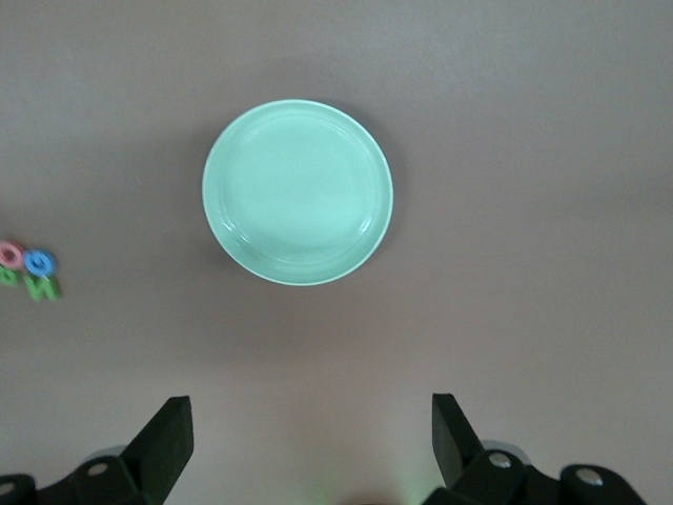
To center on the mint green plate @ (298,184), the arm must translate left.
In end-effector coordinates, the vertical delta from the gripper's pointing axis to the mint green plate is 0.102 meters up.
